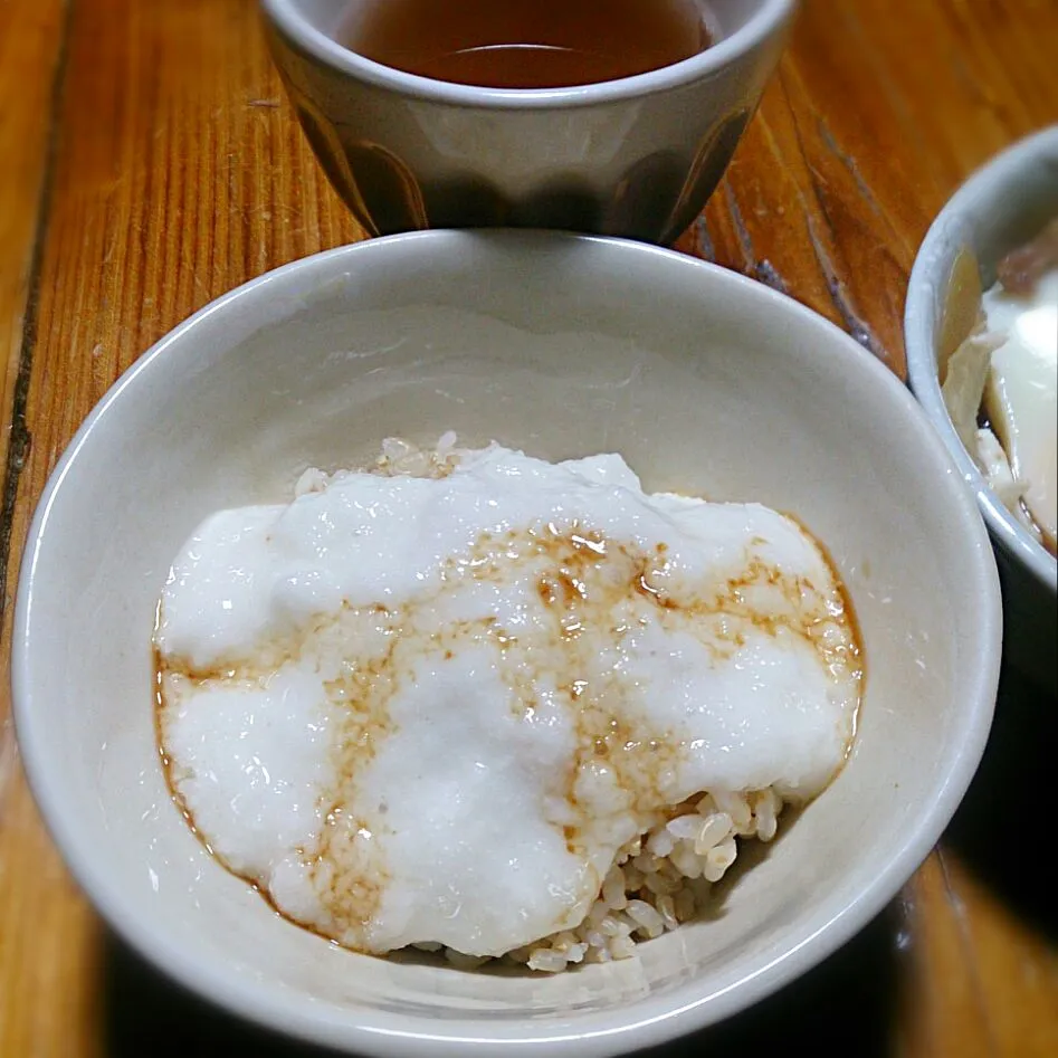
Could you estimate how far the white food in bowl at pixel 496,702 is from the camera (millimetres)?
I'd say 231 millimetres.
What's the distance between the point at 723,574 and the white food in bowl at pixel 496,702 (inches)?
Just about 1.7 inches.
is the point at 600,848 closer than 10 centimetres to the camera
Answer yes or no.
No.
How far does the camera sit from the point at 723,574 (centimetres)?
I'd say 25.1 centimetres.
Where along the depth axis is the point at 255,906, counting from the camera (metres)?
About 0.228 metres from the camera.
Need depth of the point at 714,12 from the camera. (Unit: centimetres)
That's 28.1 centimetres.
